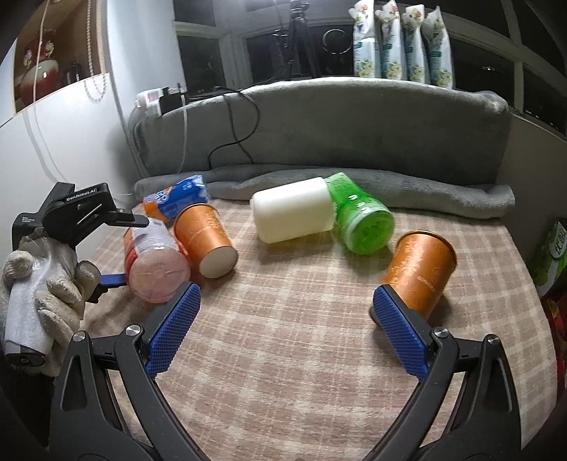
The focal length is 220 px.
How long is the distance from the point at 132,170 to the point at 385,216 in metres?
0.632

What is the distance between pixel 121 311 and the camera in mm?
219

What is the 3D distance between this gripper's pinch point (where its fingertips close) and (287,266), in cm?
13.3

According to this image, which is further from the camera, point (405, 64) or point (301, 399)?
point (405, 64)

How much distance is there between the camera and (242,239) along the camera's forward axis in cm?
31.2

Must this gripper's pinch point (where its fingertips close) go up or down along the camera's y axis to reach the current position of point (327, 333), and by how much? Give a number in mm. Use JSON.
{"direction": "down", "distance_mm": 65}

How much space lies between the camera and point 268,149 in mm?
375

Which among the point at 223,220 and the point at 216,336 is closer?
the point at 216,336

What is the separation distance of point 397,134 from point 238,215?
0.966ft

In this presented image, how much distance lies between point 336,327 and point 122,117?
673 mm

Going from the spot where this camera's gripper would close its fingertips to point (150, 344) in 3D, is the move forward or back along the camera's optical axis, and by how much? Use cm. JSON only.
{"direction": "back", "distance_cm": 6.9}

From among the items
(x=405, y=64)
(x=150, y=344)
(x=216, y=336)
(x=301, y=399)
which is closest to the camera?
(x=150, y=344)

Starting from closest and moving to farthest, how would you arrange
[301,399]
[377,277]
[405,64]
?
[301,399] < [377,277] < [405,64]

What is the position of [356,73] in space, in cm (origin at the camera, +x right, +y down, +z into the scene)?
(16.5, -34.8, 39.6)

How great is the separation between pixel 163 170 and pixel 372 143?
1.574ft

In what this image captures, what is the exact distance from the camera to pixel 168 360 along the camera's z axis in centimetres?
6.8

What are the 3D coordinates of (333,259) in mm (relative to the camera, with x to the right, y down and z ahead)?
(59, 42, 259)

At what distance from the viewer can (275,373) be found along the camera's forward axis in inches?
6.18

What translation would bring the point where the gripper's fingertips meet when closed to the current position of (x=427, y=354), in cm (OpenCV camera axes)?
(5.1, 1.0, -7.3)

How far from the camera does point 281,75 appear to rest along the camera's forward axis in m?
0.937

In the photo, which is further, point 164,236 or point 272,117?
point 272,117

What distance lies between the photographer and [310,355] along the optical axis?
166 mm

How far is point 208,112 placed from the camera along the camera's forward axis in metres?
0.356

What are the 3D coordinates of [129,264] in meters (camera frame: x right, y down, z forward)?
(-0.164, 0.042, 0.185)

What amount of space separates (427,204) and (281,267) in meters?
0.237

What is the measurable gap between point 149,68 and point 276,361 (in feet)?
2.571

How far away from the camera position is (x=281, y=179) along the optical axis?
1.162ft
